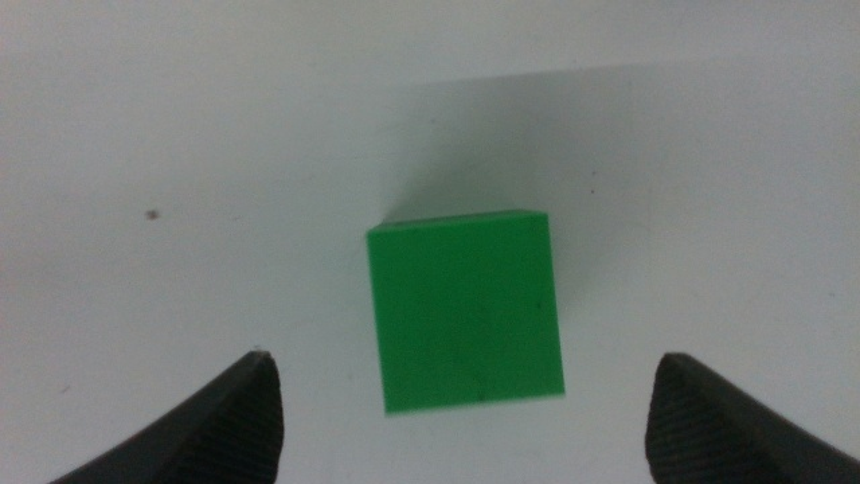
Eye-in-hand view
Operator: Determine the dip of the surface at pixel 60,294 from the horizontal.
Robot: 0 deg.
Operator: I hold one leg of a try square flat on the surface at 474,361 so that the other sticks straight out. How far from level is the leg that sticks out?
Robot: 88 deg.
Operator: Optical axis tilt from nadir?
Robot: 7 deg.
